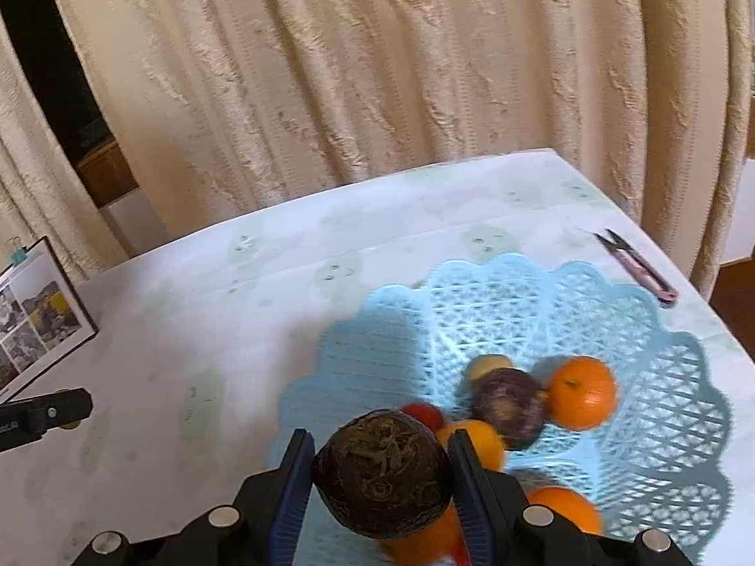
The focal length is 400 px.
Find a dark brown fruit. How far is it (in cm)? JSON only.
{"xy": [380, 473], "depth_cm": 10.2}
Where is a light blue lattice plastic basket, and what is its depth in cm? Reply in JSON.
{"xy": [645, 467], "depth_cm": 16.0}
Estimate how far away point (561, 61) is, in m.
0.484
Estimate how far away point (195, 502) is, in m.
0.231
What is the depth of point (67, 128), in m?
0.625
